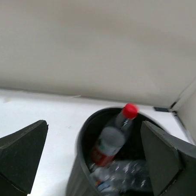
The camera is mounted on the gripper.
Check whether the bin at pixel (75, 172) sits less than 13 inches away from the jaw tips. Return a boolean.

True

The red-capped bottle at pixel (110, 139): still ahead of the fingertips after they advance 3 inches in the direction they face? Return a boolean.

True

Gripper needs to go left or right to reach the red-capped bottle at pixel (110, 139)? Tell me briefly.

Easy: right.

